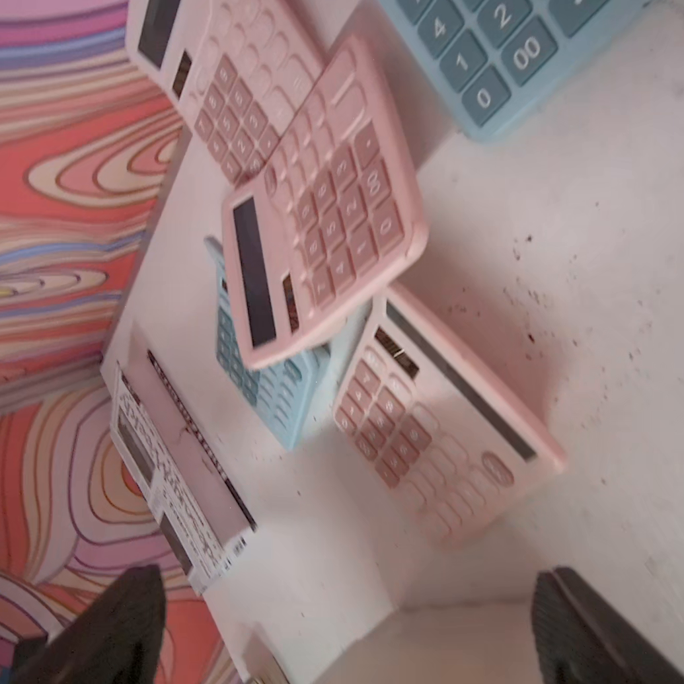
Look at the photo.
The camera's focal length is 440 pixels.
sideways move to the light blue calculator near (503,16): right: 0.056 m
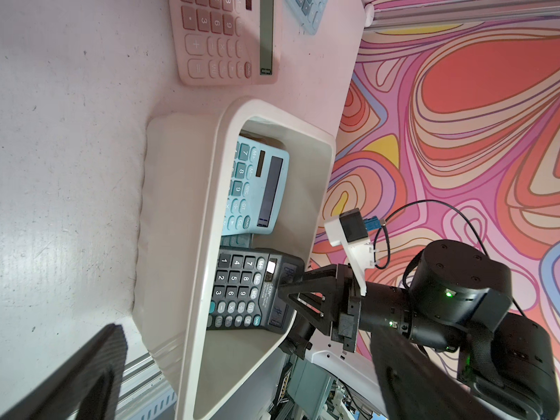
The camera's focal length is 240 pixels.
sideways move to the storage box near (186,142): left: 0.060 m
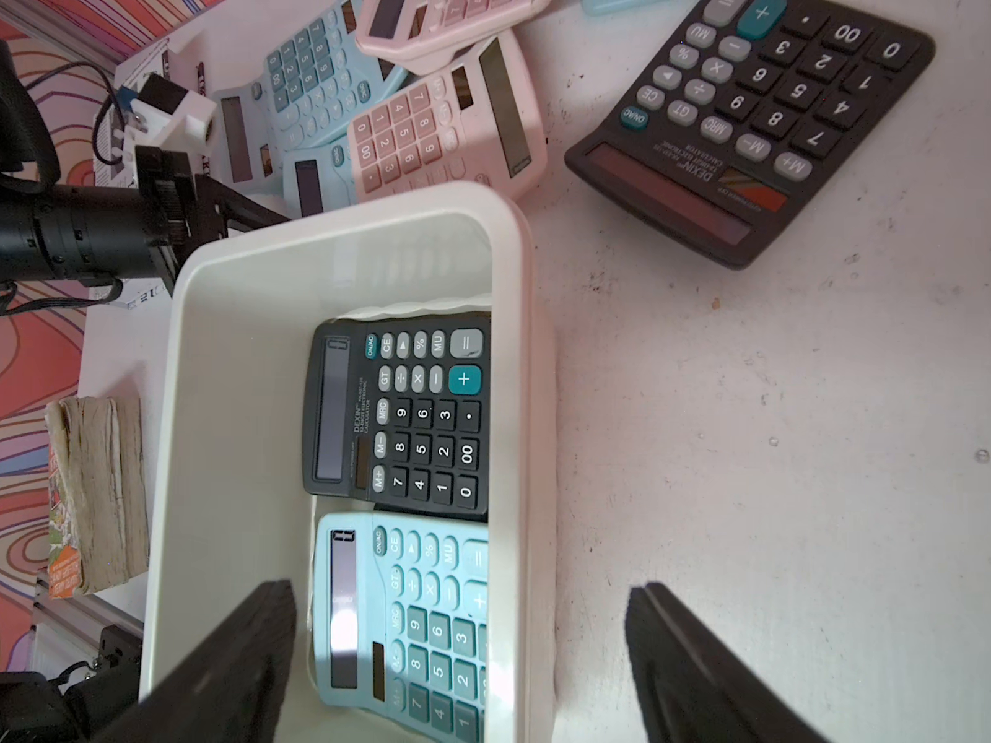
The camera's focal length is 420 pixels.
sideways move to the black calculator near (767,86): right: 0.160 m
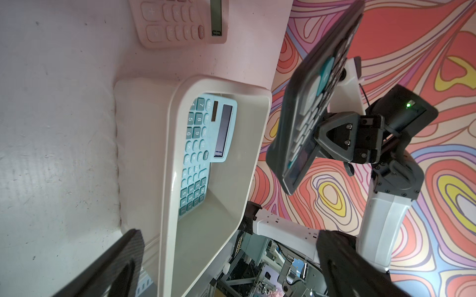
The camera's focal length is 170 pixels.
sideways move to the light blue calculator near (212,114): left: 0.045 m
